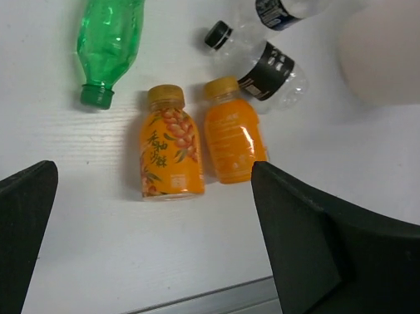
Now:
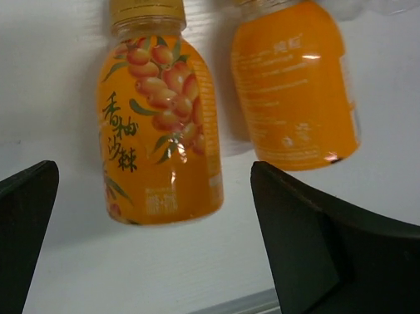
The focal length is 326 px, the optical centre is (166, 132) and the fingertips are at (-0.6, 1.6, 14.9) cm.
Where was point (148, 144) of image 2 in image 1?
[172, 153]
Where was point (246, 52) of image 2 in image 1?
[213, 120]
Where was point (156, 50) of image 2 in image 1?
[175, 113]
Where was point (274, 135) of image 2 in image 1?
[228, 163]
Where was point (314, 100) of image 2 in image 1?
[247, 143]
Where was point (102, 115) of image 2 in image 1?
[146, 142]
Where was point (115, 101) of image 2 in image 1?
[155, 134]
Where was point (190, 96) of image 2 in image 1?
[190, 134]
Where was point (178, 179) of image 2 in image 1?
[186, 170]
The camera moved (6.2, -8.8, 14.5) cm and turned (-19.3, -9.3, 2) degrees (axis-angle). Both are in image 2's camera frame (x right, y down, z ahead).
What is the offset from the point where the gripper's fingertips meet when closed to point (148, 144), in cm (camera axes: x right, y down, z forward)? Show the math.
Match in image 1: (172, 153)
Lens distortion: small
Corrected for the turn = (172, 153) rotated by (19.3, 9.3, -2) degrees = (226, 39)
Disparity in y = 39 - 144 = -105 px
Pixels from centre = 39 - 132 = -93 px
Depth = (focal length × move down - pixels from centre × move ahead) / disparity = (326 × (-8.8) - (-93) × 14.5) / (-105) = (-2868.8 - (-1348.5)) / (-105) = -1520.3 / (-105) = 14.5 cm
Right of the camera = (x - centre x) × depth / focal length = (148 - 166) × 14.5 / 326 = -0.8 cm
Down from the camera = (y - centre y) × depth / focal length = (144 - 132) × 14.5 / 326 = 0.5 cm
Offset = (right, down, depth) - fingertips = (-0.8, 0.5, 14.5) - (-0.6, 1.6, 14.9) = (-0.2, -1.1, -0.4) cm
Between the fingers? maybe
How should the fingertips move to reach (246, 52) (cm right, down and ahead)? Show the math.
Match in image 1: (213, 120)
Lens distortion: small
Corrected for the turn = (213, 120) rotated by (19.3, 9.3, -2) degrees = (273, -2)
Disparity in y = -2 - 52 = -54 px
Pixels from centre = -2 - 132 = -134 px
Depth = (focal length × move down - pixels from centre × move ahead) / disparity = (326 × (-8.8) - (-134) × 14.5) / (-54) = (-2868.8 - (-1943)) / (-54) = -925.8 / (-54) = 17.1 cm
Right of the camera = (x - centre x) × depth / focal length = (246 - 166) × 17.1 / 326 = 4.2 cm
Down from the camera = (y - centre y) × depth / focal length = (52 - 132) × 17.1 / 326 = -4.2 cm
Offset = (right, down, depth) - fingertips = (4.2, -4.2, 17.1) - (-0.6, 1.6, 14.9) = (4.8, -5.8, 2.2) cm
Between the fingers? no
